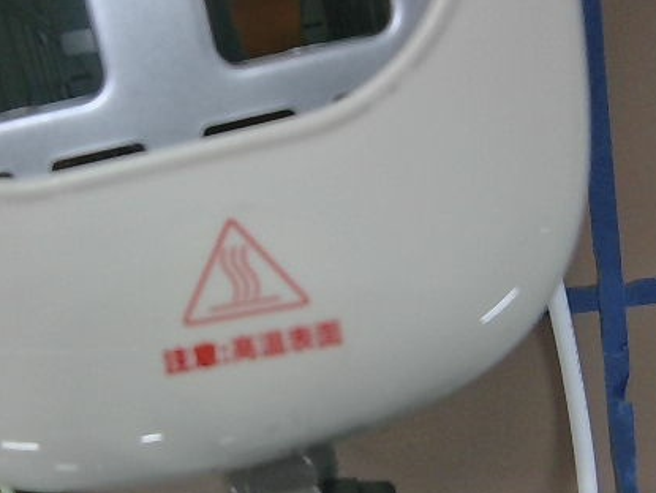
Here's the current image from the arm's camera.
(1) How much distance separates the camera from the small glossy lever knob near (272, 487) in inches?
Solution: roughly 5.8 inches
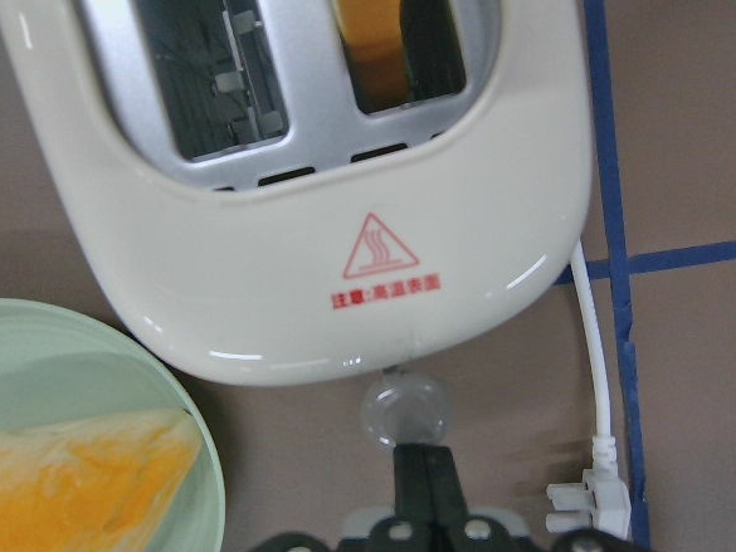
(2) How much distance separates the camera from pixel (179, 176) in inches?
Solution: roughly 5.2 inches
